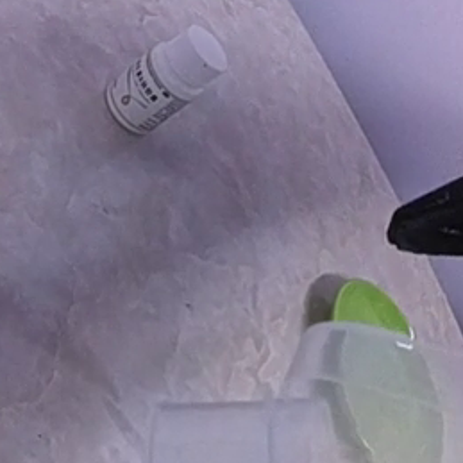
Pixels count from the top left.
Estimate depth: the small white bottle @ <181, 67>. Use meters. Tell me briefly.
In this image, the depth of the small white bottle @ <181, 67> is roughly 0.288 meters.

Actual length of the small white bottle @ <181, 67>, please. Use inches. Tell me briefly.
The longest side of the small white bottle @ <181, 67> is approximately 2.5 inches.

